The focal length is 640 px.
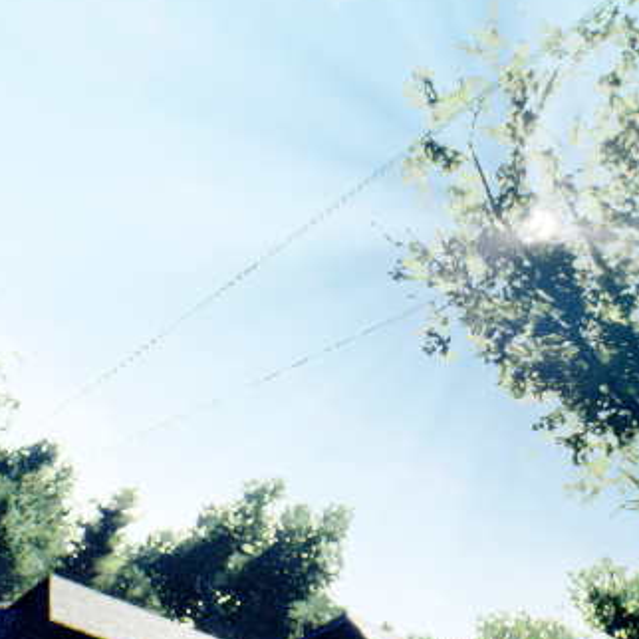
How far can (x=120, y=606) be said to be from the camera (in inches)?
1648

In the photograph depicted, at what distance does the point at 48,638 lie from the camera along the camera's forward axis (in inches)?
1420

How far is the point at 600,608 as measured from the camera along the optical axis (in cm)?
3316

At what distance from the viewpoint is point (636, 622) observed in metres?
33.4

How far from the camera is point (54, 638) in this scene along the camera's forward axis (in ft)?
119

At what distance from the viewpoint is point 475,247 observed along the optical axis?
16.5 meters

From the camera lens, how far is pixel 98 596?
137 ft

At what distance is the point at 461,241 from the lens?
15908 millimetres
